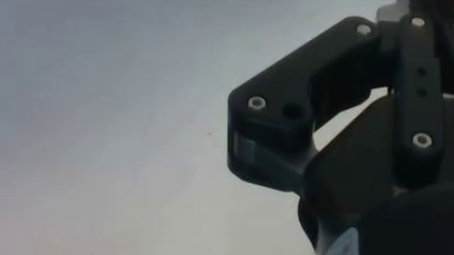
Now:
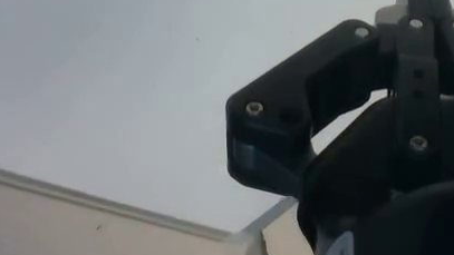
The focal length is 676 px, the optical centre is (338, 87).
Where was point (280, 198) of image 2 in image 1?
out of view
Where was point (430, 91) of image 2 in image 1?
moved
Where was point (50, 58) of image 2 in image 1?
out of view
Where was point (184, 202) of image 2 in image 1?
out of view
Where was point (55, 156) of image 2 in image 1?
out of view
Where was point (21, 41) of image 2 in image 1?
out of view
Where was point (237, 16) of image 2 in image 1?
hidden
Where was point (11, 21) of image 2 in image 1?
out of view
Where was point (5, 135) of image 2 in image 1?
out of view
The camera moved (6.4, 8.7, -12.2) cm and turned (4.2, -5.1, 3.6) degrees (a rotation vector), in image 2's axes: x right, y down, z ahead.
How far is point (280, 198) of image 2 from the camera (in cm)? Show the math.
Same point in image 1: out of view, so can't triangulate
Depth ≈ 65.5 cm
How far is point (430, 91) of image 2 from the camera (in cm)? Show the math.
Same point in image 1: it moved, so can't triangulate
Depth ≈ 15.6 cm
